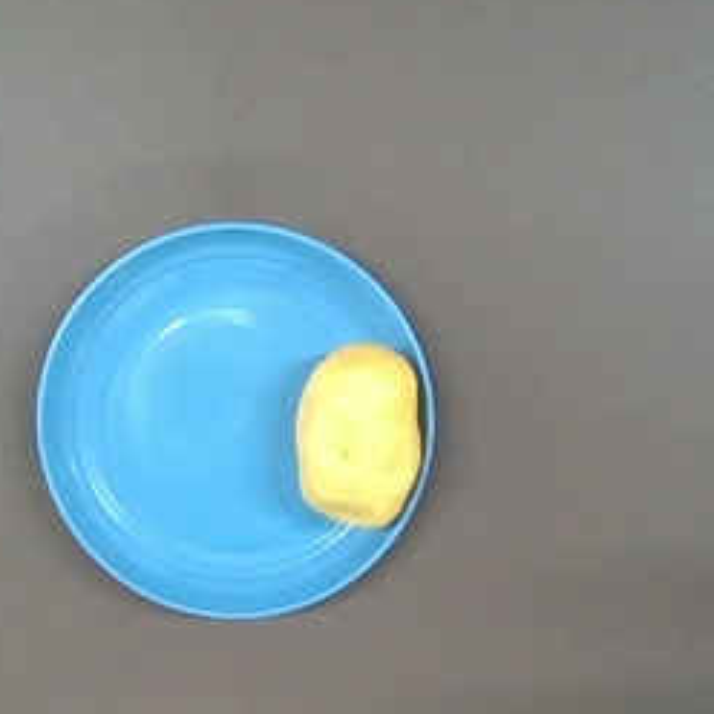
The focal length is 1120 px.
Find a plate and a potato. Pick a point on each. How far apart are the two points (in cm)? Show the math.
Plate: pixel (182, 416), depth ≈ 57.9 cm
Potato: pixel (361, 433), depth ≈ 53.2 cm
Offset in the image plane ≈ 9.0 cm
Depth offset = 57.9 - 53.2 = 4.7 cm
Distance = √(offset in the image plane² + depth offset²) = √(9.0² + 4.7²) = 10.2 cm
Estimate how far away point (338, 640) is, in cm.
60.0
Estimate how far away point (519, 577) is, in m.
0.594
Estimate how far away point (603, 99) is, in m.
0.556
